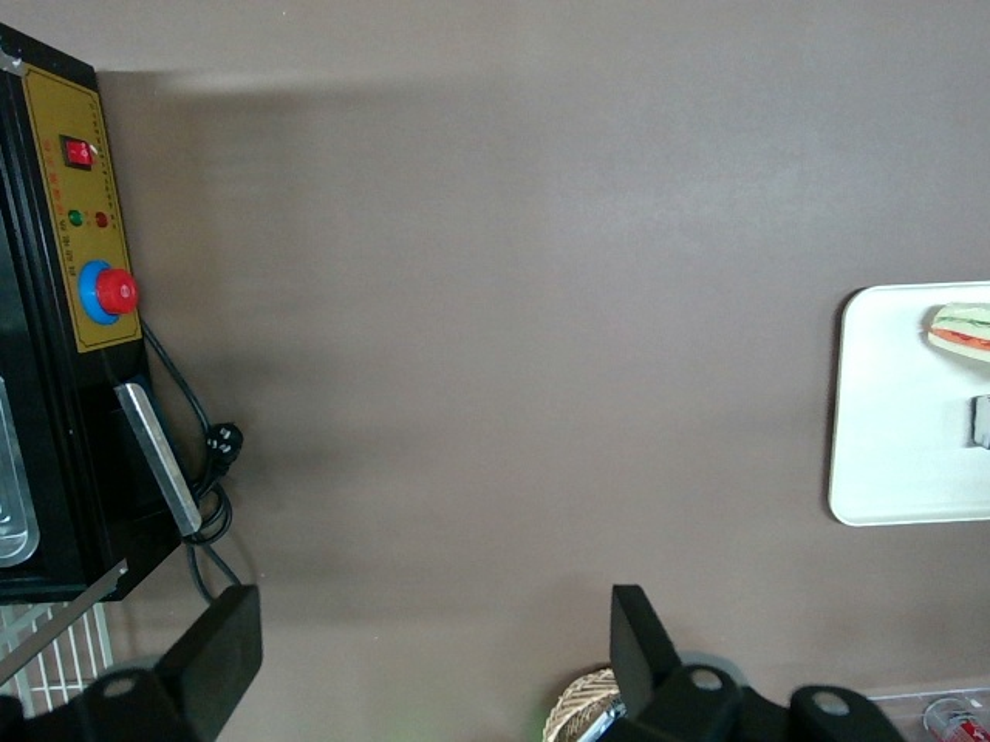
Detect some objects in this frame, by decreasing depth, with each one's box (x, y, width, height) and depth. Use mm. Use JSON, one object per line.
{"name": "clear plastic container", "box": [871, 686, 119, 56], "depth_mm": 678}
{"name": "white tray", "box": [829, 281, 161, 245], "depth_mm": 618}
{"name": "white wire rack", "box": [0, 563, 127, 154], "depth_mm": 615}
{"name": "black power cord", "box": [142, 320, 101, 283], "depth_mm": 581}
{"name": "gray plastic object", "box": [0, 377, 40, 190], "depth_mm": 459}

